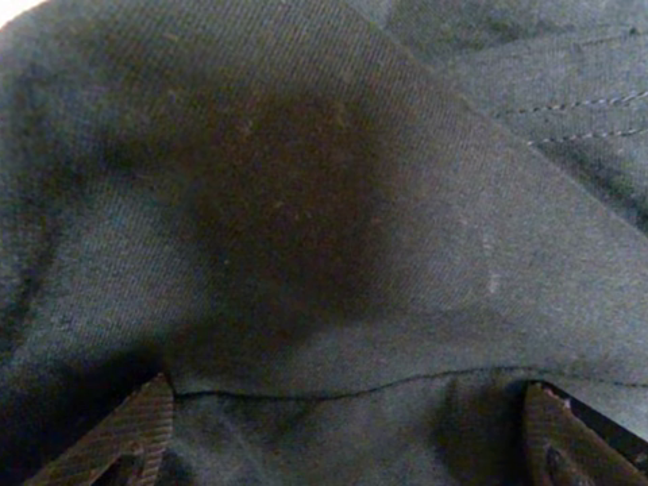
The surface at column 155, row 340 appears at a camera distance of 9 centimeters.
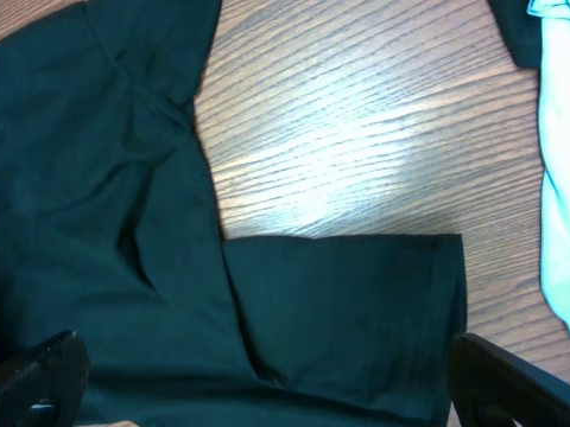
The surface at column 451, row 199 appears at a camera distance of 32 centimeters.
